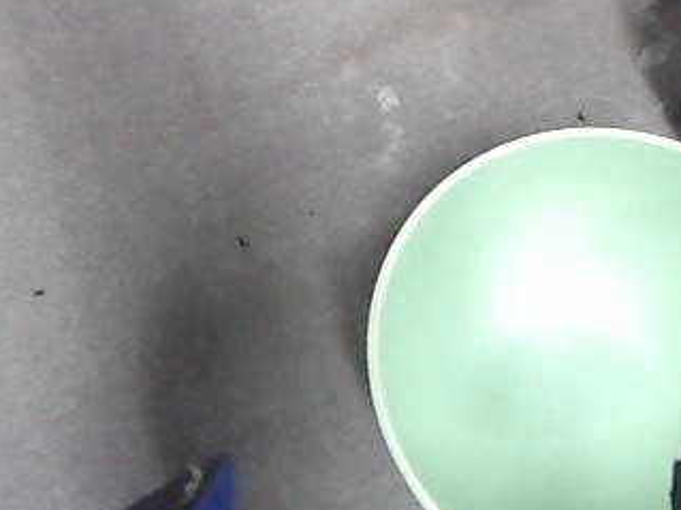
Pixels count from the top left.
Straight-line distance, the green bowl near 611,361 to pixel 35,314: 0.212 m.
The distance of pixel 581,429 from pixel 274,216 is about 0.144 m.
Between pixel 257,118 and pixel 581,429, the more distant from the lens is pixel 257,118.
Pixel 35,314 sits 0.372 m from the camera.
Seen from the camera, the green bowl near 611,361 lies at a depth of 0.348 m.
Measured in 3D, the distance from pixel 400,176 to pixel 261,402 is 0.106 m.
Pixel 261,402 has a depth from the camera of 0.356 m.
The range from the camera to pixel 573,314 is 0.353 m.
